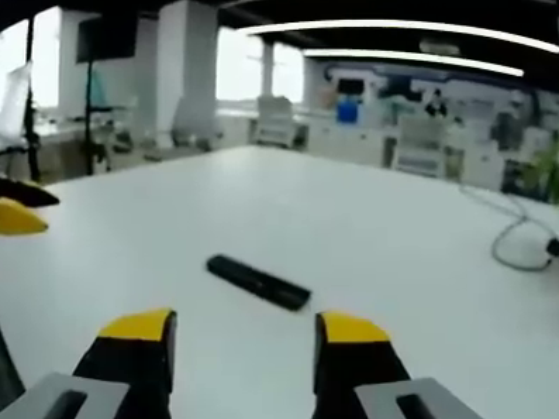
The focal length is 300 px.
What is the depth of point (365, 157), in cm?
263.4
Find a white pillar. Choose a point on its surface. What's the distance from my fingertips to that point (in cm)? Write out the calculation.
Where the fingertips would meet: at (267, 290), depth ≈ 12.8 cm
White pillar: at (187, 23), depth ≈ 375.4 cm
Forward = object depth − fingertip depth = 375.4 − 12.8 = 362.6 cm
Right of the fingertips ≈ -77.4 cm
Down from the fingertips ≈ -207.5 cm
Distance = √(forward² + right² + down²) = √(362.6² + (-77.4)² + (-207.5)²) = 424.9 cm
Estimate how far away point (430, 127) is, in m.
2.243
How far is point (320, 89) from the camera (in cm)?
469.9
